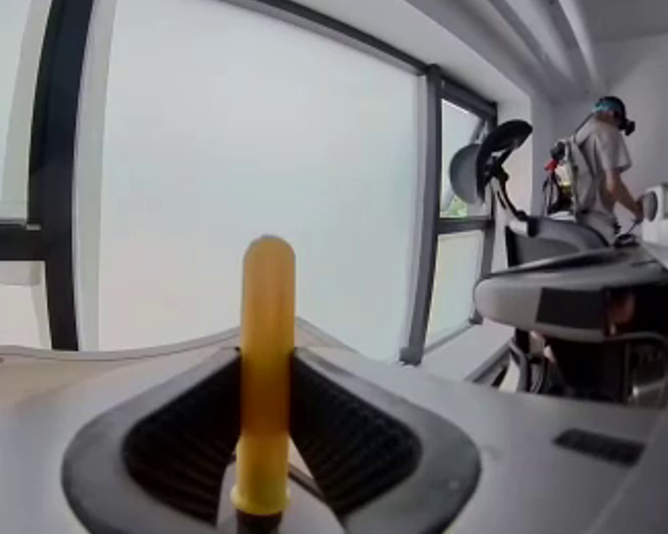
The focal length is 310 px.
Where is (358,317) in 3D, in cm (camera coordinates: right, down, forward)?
(12.4, 25.1, 159.3)

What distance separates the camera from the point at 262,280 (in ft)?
0.348

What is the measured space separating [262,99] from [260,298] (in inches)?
43.16

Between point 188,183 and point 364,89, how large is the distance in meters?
0.939

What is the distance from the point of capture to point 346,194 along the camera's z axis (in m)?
1.355

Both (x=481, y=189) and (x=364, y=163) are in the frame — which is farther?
(x=364, y=163)

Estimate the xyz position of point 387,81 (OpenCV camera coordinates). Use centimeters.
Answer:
(30.5, -90.8, 139.1)

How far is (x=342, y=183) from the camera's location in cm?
132.4

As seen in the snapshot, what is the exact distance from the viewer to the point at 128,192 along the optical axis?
0.776 meters

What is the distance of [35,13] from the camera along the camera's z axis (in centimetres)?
41.2

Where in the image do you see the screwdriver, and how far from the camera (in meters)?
(268, 348), 0.106 meters

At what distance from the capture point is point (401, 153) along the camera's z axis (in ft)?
5.110

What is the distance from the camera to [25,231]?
0.542m

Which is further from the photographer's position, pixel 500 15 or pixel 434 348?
pixel 434 348

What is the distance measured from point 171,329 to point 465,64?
189.3cm

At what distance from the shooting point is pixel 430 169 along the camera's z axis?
1.645 m

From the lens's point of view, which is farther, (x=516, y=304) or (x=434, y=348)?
(x=434, y=348)

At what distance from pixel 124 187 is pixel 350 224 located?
951mm
